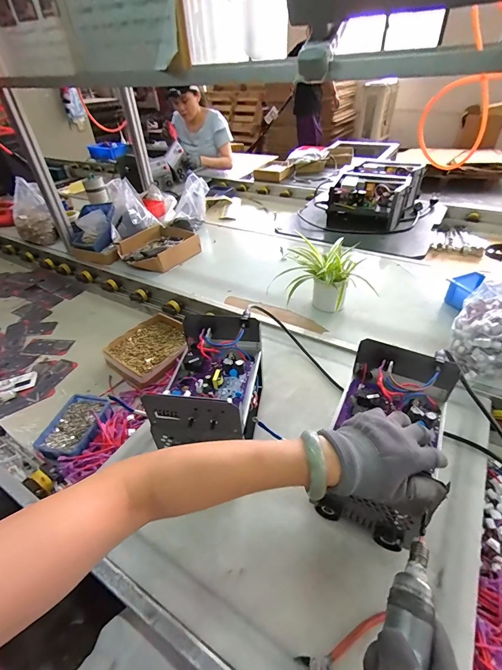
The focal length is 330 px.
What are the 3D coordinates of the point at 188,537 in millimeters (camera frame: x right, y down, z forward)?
(-96, 313, 508)

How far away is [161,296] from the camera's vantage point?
1.12 m

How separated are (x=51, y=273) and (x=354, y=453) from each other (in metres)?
1.42

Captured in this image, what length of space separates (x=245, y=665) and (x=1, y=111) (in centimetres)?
165.2

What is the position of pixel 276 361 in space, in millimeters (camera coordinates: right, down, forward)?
(60, 63, 783)

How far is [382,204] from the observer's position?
1.32 m

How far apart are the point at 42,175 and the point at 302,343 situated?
4.103ft

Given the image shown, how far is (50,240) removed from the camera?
1.47 meters

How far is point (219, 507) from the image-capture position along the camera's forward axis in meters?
0.55

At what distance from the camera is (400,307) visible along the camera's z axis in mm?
931

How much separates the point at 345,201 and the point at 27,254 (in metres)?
1.40

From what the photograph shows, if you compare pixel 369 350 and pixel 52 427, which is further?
pixel 52 427

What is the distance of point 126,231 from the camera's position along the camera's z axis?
4.239ft

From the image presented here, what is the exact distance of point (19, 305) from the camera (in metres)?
1.25

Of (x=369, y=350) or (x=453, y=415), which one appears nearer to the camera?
(x=369, y=350)

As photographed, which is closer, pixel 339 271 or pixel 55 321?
pixel 339 271

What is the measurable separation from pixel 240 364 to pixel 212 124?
6.865 ft

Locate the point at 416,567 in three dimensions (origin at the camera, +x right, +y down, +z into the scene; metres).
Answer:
(0.174, 0.244, 0.343)

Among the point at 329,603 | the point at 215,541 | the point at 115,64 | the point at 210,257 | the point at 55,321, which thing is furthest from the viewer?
the point at 210,257

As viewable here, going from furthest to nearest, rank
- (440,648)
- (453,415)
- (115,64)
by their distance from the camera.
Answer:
(115,64), (453,415), (440,648)

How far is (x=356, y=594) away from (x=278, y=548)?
0.12 meters

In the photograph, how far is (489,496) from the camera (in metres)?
0.57

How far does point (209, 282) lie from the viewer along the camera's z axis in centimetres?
109.4
